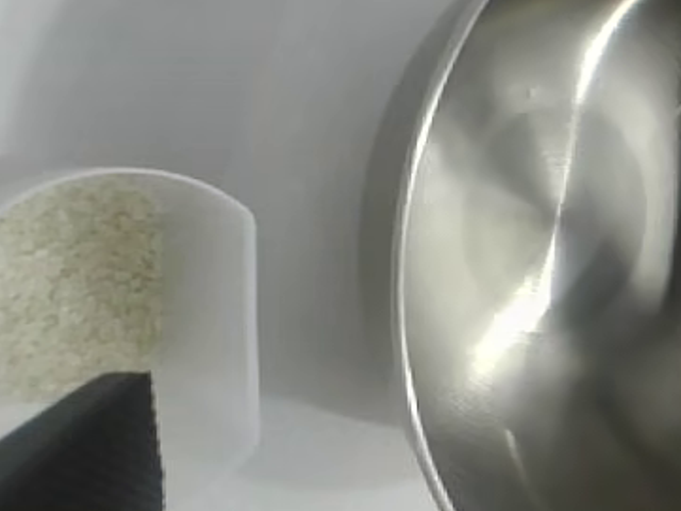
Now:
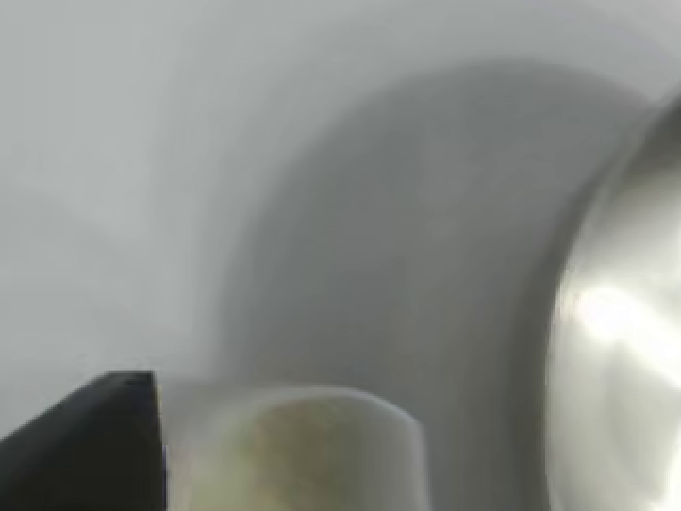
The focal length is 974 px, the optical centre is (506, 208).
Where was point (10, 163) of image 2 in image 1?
out of view
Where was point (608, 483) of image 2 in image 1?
[453, 294]
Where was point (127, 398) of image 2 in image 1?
on the gripper
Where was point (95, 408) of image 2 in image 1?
on the gripper
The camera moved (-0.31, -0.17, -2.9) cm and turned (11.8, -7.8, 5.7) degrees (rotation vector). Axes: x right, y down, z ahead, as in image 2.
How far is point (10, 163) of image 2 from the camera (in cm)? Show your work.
Match in image 1: out of view, so can't triangulate
Estimated depth ≈ 27.8 cm
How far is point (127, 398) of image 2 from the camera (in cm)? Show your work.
Match in image 1: it moves with the camera, so can't triangulate
Estimated depth ≈ 11.2 cm
